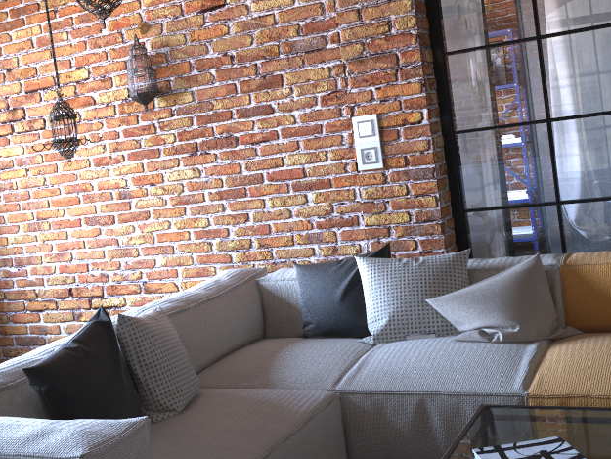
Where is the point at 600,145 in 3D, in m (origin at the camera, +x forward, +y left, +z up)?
(3.92, -1.29, 0.37)

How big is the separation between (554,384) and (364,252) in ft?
4.93

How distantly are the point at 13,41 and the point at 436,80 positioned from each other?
98.2 inches

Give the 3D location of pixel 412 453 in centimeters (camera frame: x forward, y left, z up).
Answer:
(301, -36, -75)

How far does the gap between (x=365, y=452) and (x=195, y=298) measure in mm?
1063

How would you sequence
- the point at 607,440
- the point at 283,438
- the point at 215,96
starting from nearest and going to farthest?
the point at 607,440
the point at 283,438
the point at 215,96

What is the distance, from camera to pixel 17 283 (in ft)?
17.0

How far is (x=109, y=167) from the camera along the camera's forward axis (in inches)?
188

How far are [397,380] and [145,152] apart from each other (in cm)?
218

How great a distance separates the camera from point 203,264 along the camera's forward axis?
4620 millimetres

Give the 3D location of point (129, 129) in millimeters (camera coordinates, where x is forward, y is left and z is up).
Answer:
(4686, 966, 547)

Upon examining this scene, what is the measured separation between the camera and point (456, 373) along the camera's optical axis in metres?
3.06

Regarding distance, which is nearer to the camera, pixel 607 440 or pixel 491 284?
pixel 607 440

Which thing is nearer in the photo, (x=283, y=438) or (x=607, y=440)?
(x=607, y=440)

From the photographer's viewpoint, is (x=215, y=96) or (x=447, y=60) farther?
(x=215, y=96)

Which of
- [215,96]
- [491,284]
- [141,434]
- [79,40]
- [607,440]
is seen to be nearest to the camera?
[141,434]

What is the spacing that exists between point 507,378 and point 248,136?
1966 millimetres

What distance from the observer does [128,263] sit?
482cm

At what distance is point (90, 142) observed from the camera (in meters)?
4.81

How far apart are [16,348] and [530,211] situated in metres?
3.16

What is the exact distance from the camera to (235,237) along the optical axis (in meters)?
4.52

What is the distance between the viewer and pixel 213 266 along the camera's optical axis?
4.59m

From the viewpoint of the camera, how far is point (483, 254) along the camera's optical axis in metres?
4.21
